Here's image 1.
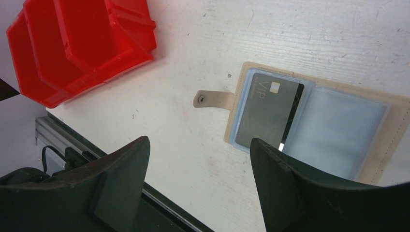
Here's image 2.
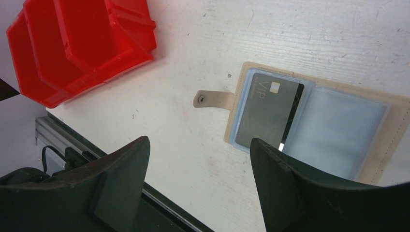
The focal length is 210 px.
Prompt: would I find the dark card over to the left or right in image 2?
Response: right

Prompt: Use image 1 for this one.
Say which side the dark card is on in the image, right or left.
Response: right

